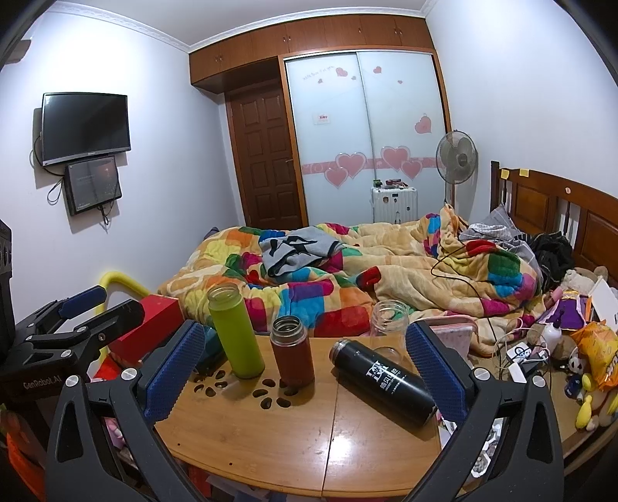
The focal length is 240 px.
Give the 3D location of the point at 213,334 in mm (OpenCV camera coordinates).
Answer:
(-182, 159, 440)

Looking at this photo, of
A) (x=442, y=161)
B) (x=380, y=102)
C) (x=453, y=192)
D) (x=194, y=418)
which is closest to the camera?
(x=194, y=418)

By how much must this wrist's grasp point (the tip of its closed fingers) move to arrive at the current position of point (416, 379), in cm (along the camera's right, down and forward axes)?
(16.1, 14.0, 15.3)

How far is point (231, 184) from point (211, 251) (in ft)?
6.638

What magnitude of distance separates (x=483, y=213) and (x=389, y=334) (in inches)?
69.55

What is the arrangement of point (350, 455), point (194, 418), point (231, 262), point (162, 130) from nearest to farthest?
point (350, 455), point (194, 418), point (231, 262), point (162, 130)

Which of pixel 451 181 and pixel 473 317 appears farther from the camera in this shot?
pixel 451 181

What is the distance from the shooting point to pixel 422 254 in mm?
970

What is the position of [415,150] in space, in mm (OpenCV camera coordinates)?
(1051, -995, 1916)

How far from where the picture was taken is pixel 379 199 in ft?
5.726

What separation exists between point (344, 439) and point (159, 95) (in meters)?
2.440

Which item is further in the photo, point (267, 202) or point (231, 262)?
point (267, 202)

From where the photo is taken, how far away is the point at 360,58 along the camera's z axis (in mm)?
1633

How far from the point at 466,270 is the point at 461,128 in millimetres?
1664

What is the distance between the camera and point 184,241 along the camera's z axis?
195.5 centimetres

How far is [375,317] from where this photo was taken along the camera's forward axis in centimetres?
37.6

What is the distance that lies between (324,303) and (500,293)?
59.4cm

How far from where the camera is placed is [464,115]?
1423 millimetres

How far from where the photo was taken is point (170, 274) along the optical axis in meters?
1.722

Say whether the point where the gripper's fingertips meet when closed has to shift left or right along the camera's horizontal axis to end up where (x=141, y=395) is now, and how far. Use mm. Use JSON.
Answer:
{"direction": "left", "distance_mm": 60}

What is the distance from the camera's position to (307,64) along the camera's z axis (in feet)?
5.745

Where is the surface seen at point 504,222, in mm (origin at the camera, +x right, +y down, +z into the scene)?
(1227, -209, 1063)

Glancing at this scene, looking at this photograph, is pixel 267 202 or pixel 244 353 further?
pixel 267 202

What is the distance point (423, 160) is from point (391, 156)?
0.328 metres

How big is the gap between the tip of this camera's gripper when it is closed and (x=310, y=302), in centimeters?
57.5

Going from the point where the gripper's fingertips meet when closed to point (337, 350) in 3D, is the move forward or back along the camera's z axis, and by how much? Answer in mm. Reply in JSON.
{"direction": "forward", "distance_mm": 252}

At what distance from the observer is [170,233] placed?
1.757 meters
